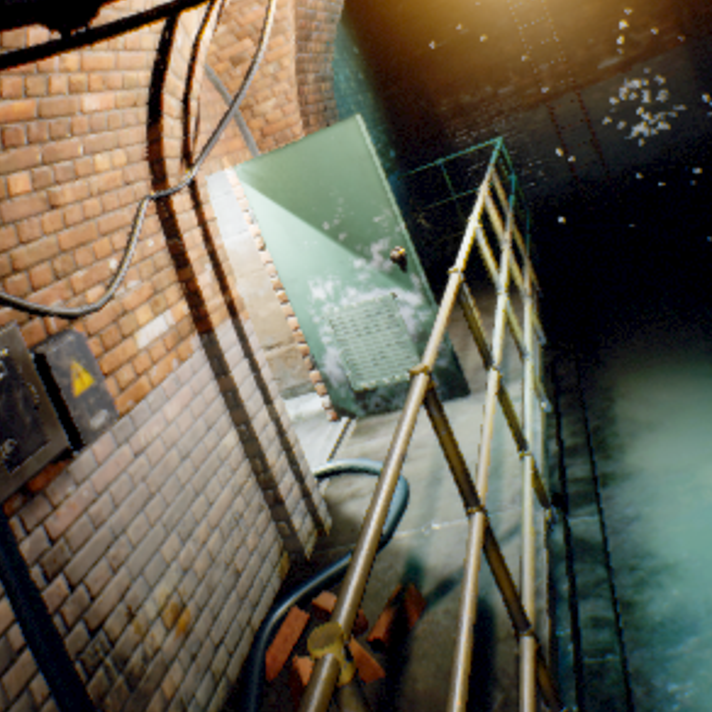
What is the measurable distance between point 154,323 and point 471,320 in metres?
1.52

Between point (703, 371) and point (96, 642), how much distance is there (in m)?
5.68

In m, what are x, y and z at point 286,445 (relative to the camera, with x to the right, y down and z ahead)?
(-0.41, 0.46, 4.50)

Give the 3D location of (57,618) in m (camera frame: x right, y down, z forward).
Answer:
(-1.03, 0.86, 2.79)

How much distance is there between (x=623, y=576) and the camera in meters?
5.06

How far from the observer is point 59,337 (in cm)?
287

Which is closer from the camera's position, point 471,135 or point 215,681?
point 215,681

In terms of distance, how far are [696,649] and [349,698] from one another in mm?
3428

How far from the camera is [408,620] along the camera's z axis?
363 cm

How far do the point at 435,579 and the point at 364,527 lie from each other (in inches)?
85.7

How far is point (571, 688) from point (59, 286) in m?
2.94

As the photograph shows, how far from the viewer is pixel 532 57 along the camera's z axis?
1107cm

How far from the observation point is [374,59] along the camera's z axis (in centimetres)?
1097

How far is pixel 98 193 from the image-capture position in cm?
340

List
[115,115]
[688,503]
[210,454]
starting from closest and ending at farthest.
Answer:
[115,115], [210,454], [688,503]

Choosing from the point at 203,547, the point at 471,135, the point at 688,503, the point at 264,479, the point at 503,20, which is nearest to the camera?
the point at 203,547

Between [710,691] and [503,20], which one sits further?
[503,20]

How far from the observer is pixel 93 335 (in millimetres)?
3265

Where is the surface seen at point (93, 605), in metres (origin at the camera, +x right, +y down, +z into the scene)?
(-0.96, 0.87, 2.98)

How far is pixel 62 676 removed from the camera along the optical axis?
2.64 meters

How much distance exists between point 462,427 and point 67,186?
3.06 metres

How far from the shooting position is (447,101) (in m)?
11.5

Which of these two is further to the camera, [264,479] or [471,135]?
[471,135]
